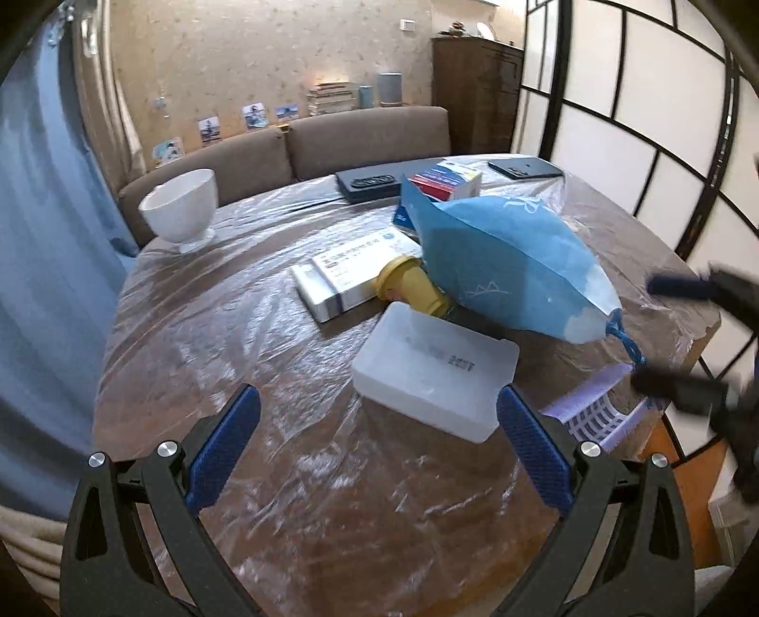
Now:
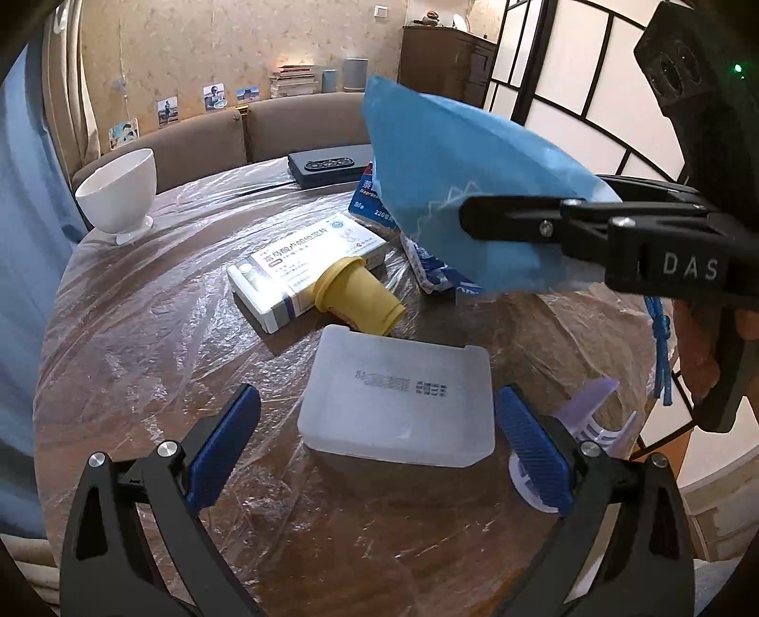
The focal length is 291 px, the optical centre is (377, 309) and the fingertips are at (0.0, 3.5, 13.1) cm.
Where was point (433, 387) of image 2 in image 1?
[463, 362]
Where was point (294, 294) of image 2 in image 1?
[344, 291]
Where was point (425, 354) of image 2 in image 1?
[460, 336]
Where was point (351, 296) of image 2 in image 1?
[407, 284]
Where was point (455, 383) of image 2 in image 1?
[482, 364]
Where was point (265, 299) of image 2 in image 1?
[323, 295]
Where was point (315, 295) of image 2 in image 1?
[376, 284]
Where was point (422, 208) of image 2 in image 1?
[454, 228]
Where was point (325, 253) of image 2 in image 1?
[375, 261]
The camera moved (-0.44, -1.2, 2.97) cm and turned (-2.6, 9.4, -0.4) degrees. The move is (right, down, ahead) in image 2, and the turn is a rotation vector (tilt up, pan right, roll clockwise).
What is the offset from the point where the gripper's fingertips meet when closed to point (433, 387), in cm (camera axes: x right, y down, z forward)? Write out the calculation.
In image 1: (463, 362)
Lens distortion: small
Corrected for the turn = (463, 362) rotated by (2.6, -9.4, 0.4) degrees = (412, 347)
Disparity in y = 347 - 387 = -40 px
Pixels from centre = 347 - 309 = 38 px
Depth = (focal length × move down - pixels from centre × move ahead) / disparity = (291 × (-1.2) - 38 × 2.97) / (-40) = (-349.2 - 112.86) / (-40) = -462.06 / (-40) = 11.6 cm
Right of the camera = (x - centre x) × depth / focal length = (433 - 377) × 11.6 / 291 = 2.2 cm
Down from the camera = (y - centre y) × depth / focal length = (387 - 309) × 11.6 / 291 = 3.1 cm
Offset = (right, down, depth) - fingertips = (2.2, 3.1, 11.6) - (0.0, 3.5, 13.1) = (2.2, -0.4, -1.5) cm
Would closing now pinch that exact spot? maybe
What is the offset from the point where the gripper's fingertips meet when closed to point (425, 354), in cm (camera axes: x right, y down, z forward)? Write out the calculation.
In image 1: (460, 336)
Lens distortion: small
Corrected for the turn = (460, 336) rotated by (2.6, -9.4, 0.4) degrees = (410, 322)
Disparity in y = 322 - 354 = -32 px
Pixels from centre = 322 - 309 = 13 px
Depth = (focal length × move down - pixels from centre × move ahead) / disparity = (291 × (-1.2) - 13 × 2.97) / (-32) = (-349.2 - 38.61) / (-32) = -387.81 / (-32) = 12.1 cm
Right of the camera = (x - centre x) × depth / focal length = (425 - 377) × 12.1 / 291 = 2.0 cm
Down from the camera = (y - centre y) × depth / focal length = (354 - 309) × 12.1 / 291 = 1.9 cm
Offset = (right, down, depth) - fingertips = (2.0, 1.9, 12.1) - (0.0, 3.5, 13.1) = (2.0, -1.6, -1.0) cm
Would closing now pinch that exact spot? no
